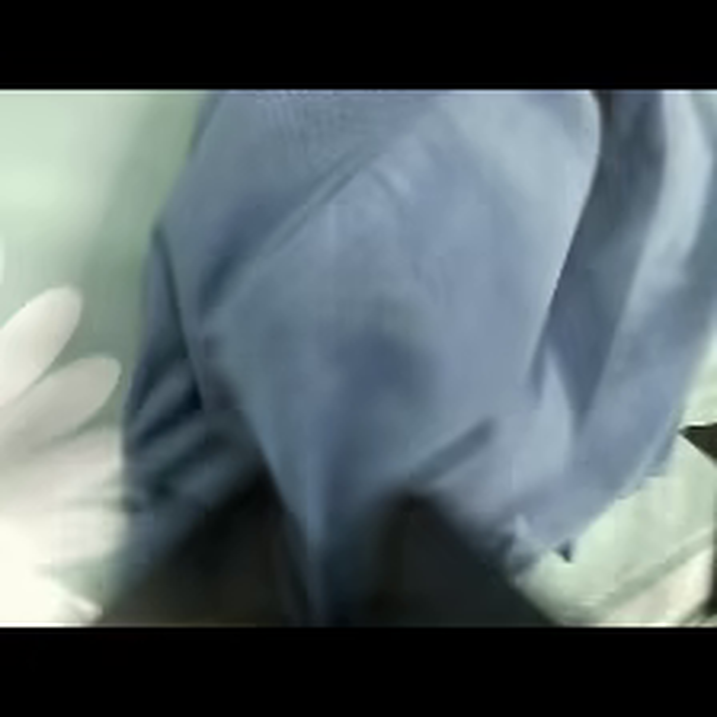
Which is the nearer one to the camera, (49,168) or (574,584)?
(49,168)

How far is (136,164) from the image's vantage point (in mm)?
182

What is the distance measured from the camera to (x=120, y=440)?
18.9 cm

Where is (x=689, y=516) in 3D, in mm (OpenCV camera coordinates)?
(252, 103, 544)

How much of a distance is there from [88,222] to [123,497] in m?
0.068

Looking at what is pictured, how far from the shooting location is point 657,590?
51.9 cm

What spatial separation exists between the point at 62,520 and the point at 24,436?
0.077 ft

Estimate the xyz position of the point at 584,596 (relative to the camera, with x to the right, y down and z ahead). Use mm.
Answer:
(138, 125, 426)

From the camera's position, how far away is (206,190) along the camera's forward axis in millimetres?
193

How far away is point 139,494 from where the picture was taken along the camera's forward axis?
0.194m

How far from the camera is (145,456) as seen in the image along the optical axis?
0.192 meters

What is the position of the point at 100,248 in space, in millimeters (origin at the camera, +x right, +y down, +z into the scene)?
(-54, -29, 178)

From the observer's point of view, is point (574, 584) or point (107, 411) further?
point (574, 584)

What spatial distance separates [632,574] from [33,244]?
1.399ft

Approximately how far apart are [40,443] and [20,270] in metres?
0.039

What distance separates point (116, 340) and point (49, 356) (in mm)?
17

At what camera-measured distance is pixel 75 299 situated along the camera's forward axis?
0.175 meters

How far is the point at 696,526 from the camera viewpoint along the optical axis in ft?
1.827

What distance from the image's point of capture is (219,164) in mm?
194

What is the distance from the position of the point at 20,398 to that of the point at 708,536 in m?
0.557
